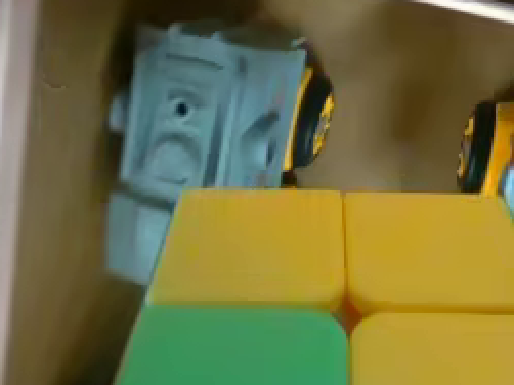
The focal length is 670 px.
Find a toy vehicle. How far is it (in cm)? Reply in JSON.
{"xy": [222, 115], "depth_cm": 18.4}
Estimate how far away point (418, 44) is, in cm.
24.0
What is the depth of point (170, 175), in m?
0.185
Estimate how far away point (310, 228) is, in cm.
9.1
